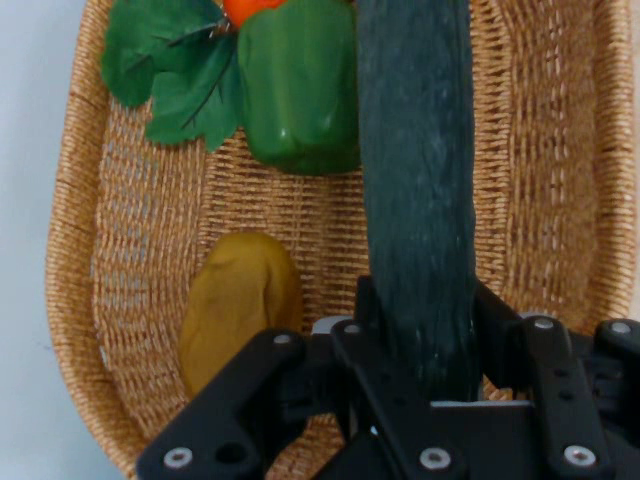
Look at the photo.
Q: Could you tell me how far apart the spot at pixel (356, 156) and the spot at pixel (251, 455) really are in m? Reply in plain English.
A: The vector from the spot at pixel (356, 156) to the spot at pixel (251, 455) has a length of 0.213 m.
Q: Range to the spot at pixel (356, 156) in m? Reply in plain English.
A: Seen from the camera, the spot at pixel (356, 156) lies at a depth of 0.300 m.
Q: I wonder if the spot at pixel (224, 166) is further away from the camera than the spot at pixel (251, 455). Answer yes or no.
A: Yes
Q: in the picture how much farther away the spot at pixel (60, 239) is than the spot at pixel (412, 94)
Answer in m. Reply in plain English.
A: How much farther the spot at pixel (60, 239) is than the spot at pixel (412, 94) from the camera: 0.141 m.
